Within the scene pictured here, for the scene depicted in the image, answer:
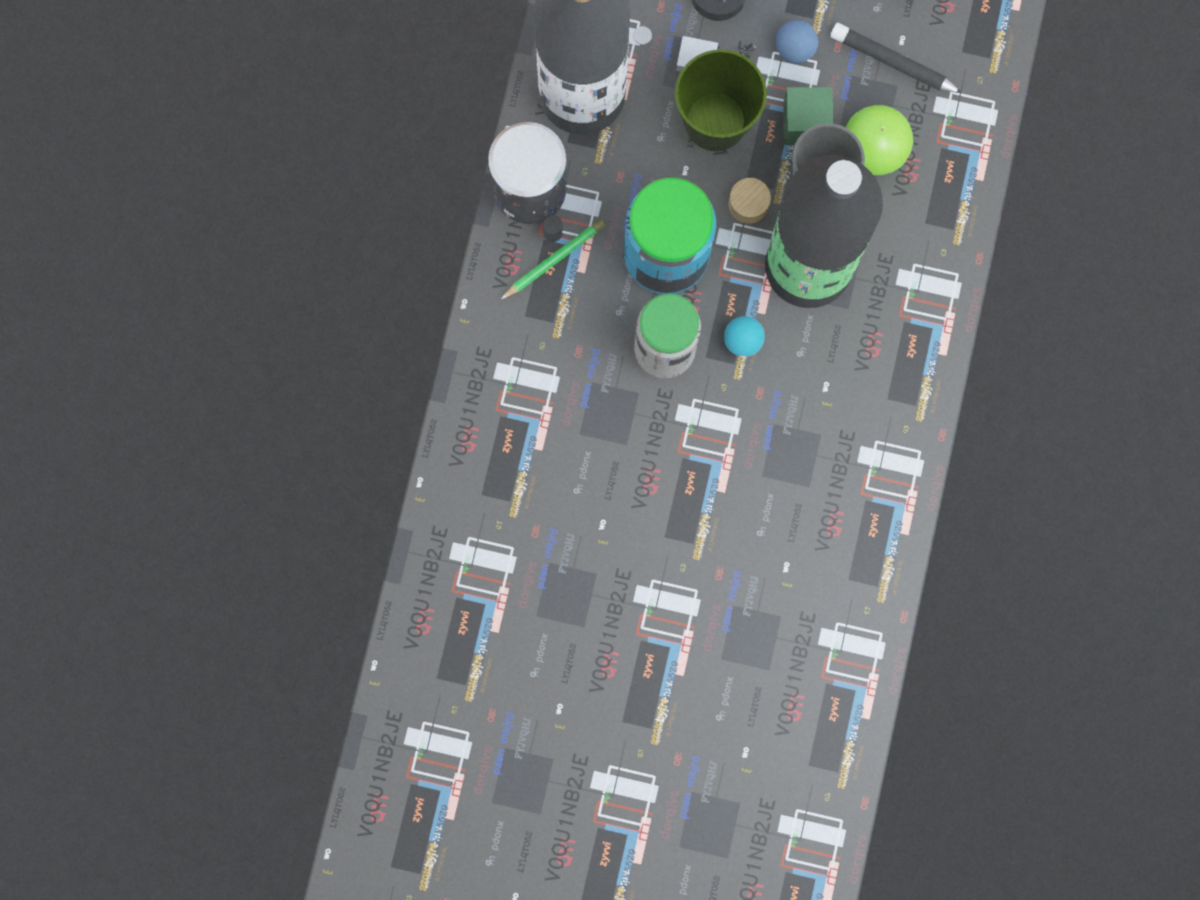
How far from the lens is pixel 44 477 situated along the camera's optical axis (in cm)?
309.3

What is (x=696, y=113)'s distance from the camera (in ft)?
7.513

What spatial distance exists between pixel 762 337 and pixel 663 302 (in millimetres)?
138

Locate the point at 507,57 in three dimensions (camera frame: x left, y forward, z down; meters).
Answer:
(0.131, 3.198, -0.554)

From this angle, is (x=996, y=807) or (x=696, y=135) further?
(x=996, y=807)

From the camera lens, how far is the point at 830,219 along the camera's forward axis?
200.3 cm

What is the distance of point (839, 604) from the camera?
7.261ft

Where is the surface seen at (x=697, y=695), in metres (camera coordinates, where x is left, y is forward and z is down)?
(-0.095, 2.197, 0.238)

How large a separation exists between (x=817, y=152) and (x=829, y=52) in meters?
0.126

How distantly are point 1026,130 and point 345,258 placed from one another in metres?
0.971

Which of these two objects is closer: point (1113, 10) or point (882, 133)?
point (882, 133)

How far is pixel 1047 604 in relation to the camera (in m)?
3.076

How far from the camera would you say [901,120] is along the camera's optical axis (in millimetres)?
2237

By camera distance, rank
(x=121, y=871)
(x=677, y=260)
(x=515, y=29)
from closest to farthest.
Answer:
1. (x=677, y=260)
2. (x=121, y=871)
3. (x=515, y=29)

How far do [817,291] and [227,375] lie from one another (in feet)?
3.863

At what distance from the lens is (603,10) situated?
6.650ft

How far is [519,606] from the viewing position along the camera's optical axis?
7.251 ft
